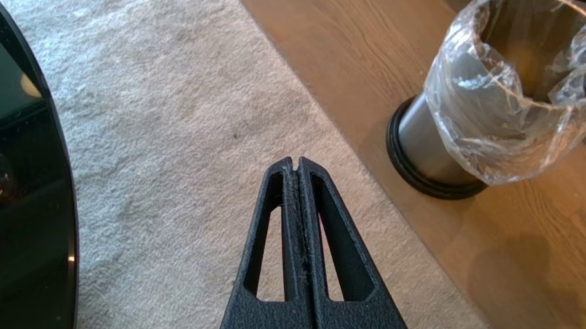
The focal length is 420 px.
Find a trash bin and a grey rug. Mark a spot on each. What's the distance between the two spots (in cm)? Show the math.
Trash bin: at (504, 111), depth ≈ 53.8 cm
Grey rug: at (188, 106), depth ≈ 85.7 cm
Offset in the image plane ≈ 46.2 cm
Depth offset = 85.7 − 53.8 = 31.9 cm
Total distance = √(offset in the image plane² + depth offset²) = √(46.2² + 31.9²) = 56.1 cm
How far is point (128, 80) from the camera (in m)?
0.87
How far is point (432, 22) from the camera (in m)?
0.97
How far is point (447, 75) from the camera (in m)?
0.58
